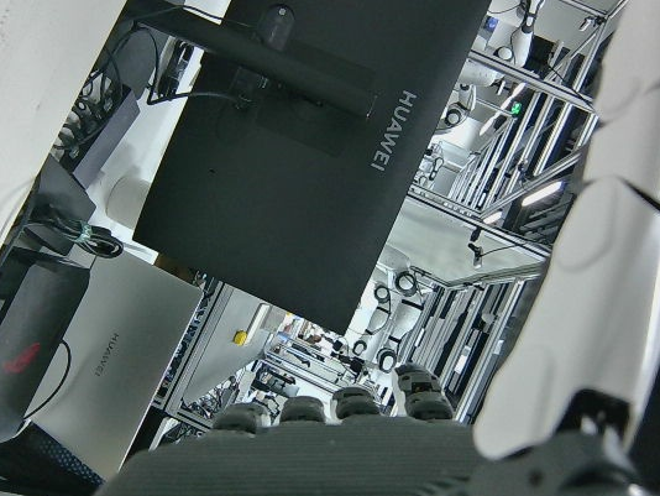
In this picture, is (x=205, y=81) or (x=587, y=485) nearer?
(x=587, y=485)

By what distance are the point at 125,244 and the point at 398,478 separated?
1.00 m

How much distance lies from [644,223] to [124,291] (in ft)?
2.92

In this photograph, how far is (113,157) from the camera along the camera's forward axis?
0.85 meters

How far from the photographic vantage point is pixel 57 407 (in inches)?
35.06

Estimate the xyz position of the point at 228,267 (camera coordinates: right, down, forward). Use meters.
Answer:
(-0.134, 0.026, 0.749)

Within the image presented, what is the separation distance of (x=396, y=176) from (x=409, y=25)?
19.6 centimetres

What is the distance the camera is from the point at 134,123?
0.87m

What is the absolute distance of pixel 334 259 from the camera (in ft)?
2.41

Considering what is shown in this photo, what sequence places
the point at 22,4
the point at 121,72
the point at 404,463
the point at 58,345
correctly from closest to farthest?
the point at 404,463
the point at 22,4
the point at 121,72
the point at 58,345

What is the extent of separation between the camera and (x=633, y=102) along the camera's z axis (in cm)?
8.7

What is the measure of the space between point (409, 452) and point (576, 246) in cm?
4.2

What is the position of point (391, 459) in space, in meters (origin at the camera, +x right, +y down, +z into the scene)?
(0.010, 0.034, 0.092)

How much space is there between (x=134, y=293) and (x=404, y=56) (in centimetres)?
52.8

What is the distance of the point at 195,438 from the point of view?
101mm

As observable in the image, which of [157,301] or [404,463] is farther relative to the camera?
[157,301]

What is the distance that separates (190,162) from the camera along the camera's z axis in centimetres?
75.7

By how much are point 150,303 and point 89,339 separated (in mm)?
121

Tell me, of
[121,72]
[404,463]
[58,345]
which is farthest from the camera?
[58,345]

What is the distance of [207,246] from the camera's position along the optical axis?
752mm

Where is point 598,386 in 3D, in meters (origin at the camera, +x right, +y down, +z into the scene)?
(0.034, 0.018, 0.074)

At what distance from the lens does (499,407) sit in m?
0.08

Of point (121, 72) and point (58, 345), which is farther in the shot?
point (58, 345)
